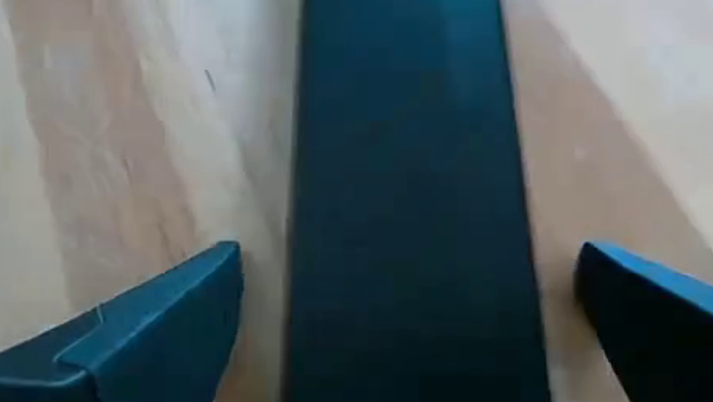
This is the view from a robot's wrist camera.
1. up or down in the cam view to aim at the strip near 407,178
up
